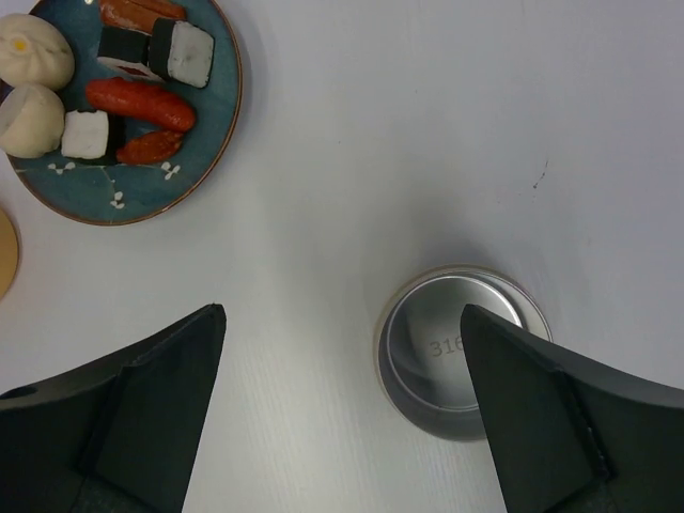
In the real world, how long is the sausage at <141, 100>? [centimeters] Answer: around 9 cm
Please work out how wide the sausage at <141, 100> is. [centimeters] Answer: My estimate is 3 cm.
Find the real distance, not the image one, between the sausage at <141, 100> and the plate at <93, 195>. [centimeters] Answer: approx 9 cm
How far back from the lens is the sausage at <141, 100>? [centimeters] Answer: It's 32 cm away.
